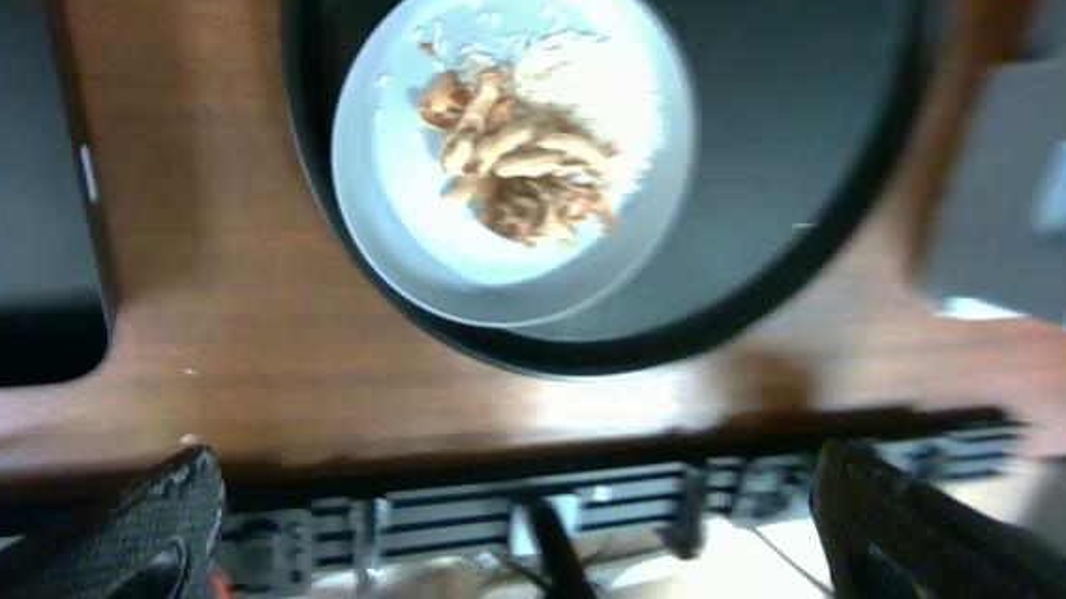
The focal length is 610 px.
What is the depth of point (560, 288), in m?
0.353
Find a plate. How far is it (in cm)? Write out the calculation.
Pixel: (391, 147)
Endpoints: (333, 139), (697, 139)
Size in the image = 697 - 333 = 364 px
Physical size: about 19.0 cm
Depth = focal length * physical size / size in the image = 610 * 19.0 / 364 = 31.8 cm
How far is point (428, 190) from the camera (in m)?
0.311
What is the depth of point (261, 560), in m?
0.349
